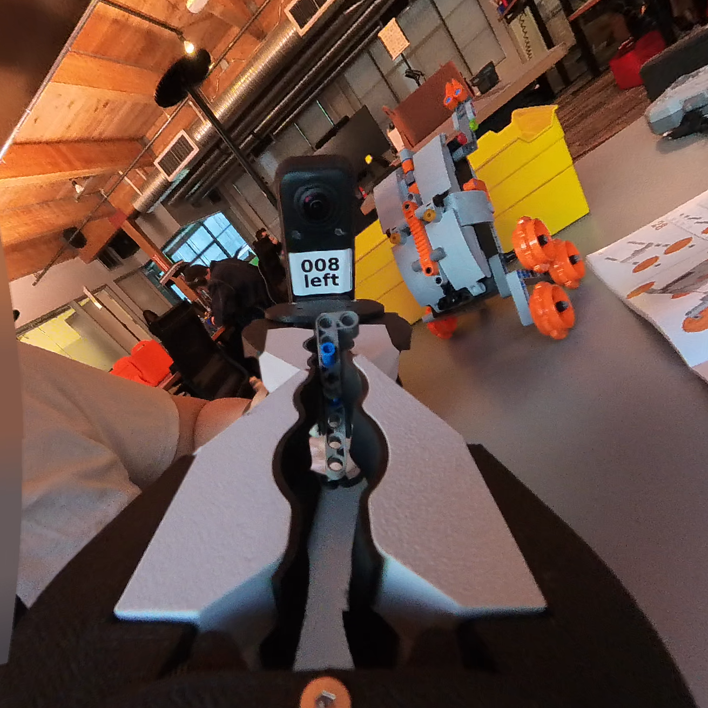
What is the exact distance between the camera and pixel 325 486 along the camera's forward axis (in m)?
0.339

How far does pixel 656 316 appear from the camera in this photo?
0.792 feet

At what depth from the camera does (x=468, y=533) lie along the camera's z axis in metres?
0.074

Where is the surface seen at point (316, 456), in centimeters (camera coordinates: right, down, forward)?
(-2.3, 6.5, 25.6)

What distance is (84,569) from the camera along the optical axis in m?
0.064

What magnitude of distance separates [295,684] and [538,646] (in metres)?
0.033

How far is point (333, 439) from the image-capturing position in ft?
0.486

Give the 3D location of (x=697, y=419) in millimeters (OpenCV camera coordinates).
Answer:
(146, 31, 191)

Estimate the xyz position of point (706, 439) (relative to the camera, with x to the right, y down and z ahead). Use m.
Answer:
(0.142, 0.037, 0.181)

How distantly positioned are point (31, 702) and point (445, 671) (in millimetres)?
51

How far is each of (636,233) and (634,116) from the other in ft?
12.077

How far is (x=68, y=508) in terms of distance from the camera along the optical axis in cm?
29.7

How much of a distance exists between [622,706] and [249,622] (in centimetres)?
5.2

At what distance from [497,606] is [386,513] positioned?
0.023 metres

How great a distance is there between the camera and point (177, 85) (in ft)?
8.708

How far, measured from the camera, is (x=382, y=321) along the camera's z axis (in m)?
0.253

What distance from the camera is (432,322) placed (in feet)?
1.311
